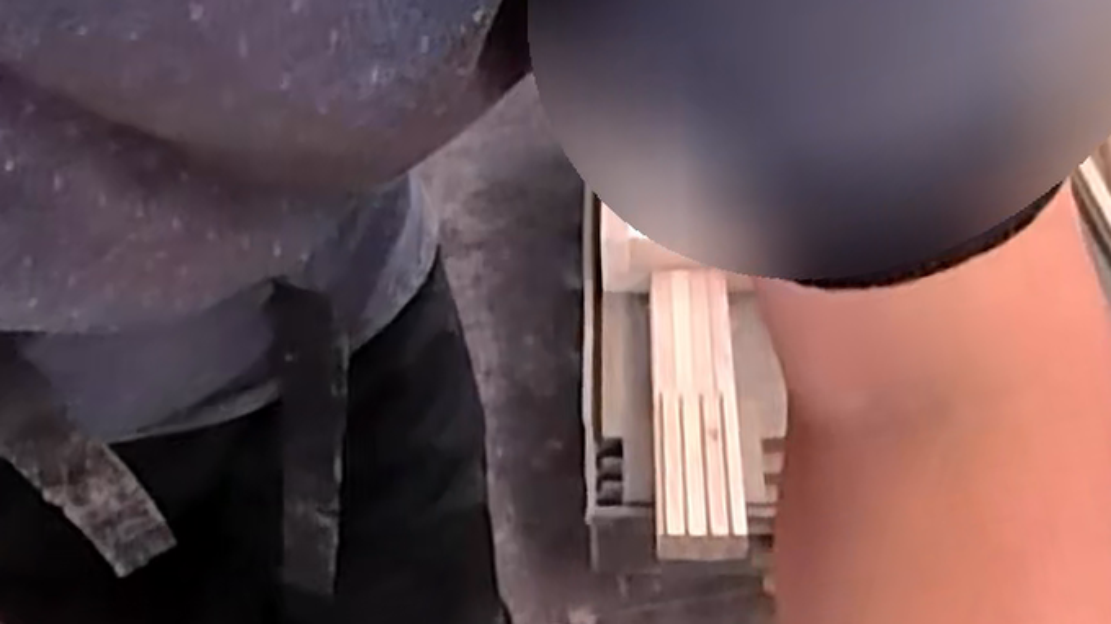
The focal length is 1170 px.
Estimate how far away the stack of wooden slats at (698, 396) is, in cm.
130.3
